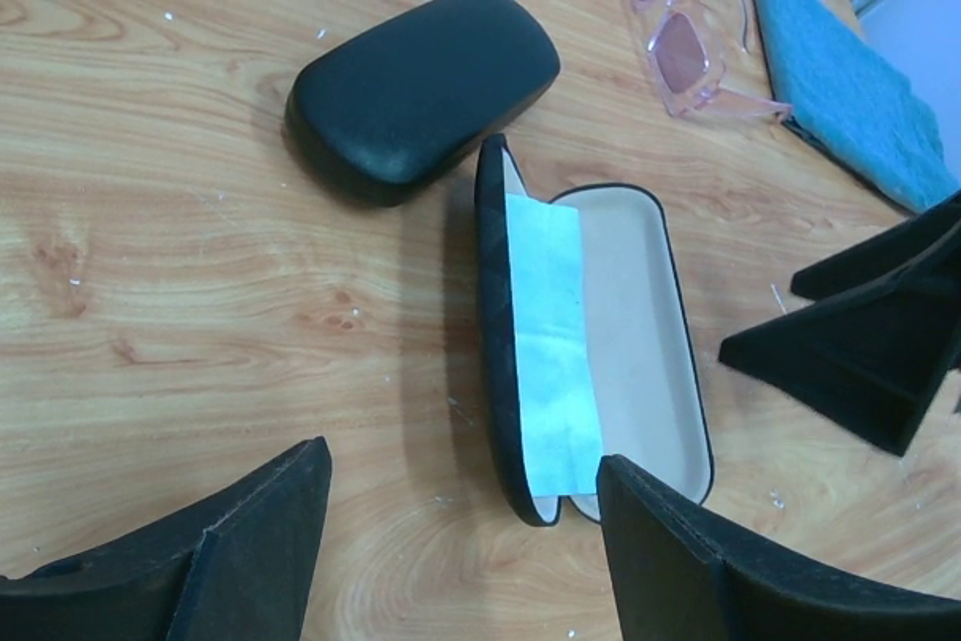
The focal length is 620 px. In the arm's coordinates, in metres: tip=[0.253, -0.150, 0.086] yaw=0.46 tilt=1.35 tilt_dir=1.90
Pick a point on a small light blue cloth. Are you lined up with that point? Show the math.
Small light blue cloth: at (560, 429)
Going straight down, the gripper lands at: (346, 522)
Error right in the image ≈ 0.080 m
Error up in the image ≈ 0.046 m
Image right, in the arm's axes = (cos(yaw), sin(yaw)) = (cos(0.46), sin(0.46)) = (0.896, 0.444)
Image up, in the arm's axes = (-sin(yaw), cos(yaw)) = (-0.444, 0.896)
Move = error right · image right + error up · image up = 0.080 · (0.896, 0.444) + 0.046 · (-0.444, 0.896) = (0.051, 0.077) m
Target = tip + move = (0.253, -0.150) + (0.051, 0.077) = (0.304, -0.073) m
Length of the move = √(0.051² + 0.077²) = 0.092 m
Lined up (within 0.02 m)? 0.092 ≥ 0.02, so no
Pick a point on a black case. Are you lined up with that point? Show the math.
Black case: at (384, 111)
Going straight down, the gripper lands at: (346, 522)
Error right in the image ≈ -0.017 m (as if seen from straight overhead; perspective puts the point's pixel right of the landing spot)
Error up in the image ≈ 0.147 m
Image right, in the arm's axes = (cos(yaw), sin(yaw)) = (cos(0.46), sin(0.46)) = (0.896, 0.444)
Image up, in the arm's axes = (-sin(yaw), cos(yaw)) = (-0.444, 0.896)
Move = error right · image right + error up · image up = -0.017 · (0.896, 0.444) + 0.147 · (-0.444, 0.896) = (-0.080, 0.124) m
Target = tip + move = (0.253, -0.150) + (-0.080, 0.124) = (0.173, -0.026) m
Length of the move = √((-0.080)² + 0.124²) = 0.148 m
Lined up (within 0.02 m)? 0.148 ≥ 0.02, so no
